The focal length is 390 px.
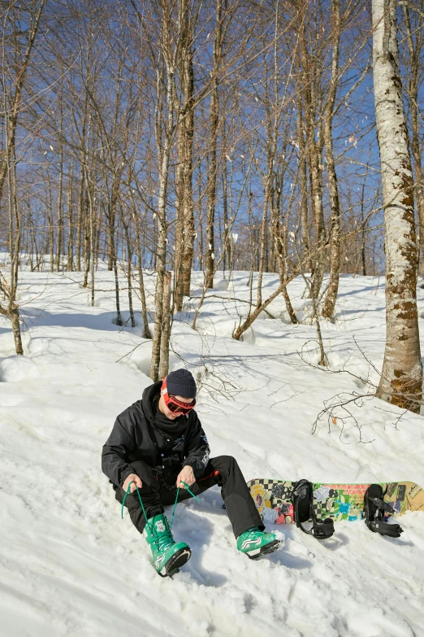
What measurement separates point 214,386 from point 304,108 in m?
7.90

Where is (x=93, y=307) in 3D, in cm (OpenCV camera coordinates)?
(-292, -28, 948)

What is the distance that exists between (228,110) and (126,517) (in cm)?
550

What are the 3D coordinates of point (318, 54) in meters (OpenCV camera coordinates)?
(2.31, -5.73, 8.41)

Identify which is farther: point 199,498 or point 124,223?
point 124,223

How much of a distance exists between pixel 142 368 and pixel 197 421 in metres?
3.05

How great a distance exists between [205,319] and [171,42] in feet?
16.7

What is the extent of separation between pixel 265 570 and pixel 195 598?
47cm

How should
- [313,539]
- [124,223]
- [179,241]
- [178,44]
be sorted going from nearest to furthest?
1. [313,539]
2. [178,44]
3. [179,241]
4. [124,223]

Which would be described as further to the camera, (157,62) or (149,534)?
(157,62)

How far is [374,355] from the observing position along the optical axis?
240 inches

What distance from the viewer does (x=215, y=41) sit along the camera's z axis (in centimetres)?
552

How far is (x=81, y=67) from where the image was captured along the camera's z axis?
22.6ft

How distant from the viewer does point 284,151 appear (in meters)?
9.73

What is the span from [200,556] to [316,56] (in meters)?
9.61

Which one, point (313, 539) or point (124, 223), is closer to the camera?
point (313, 539)

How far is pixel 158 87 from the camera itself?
4.66m

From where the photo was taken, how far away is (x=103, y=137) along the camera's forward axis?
644cm

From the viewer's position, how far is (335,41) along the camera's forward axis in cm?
811

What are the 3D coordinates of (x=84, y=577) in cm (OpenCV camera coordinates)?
(-63, 126, 189)

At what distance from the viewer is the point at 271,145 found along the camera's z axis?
22.8 ft

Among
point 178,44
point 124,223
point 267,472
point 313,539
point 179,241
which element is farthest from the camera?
point 124,223

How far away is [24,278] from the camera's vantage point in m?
14.0
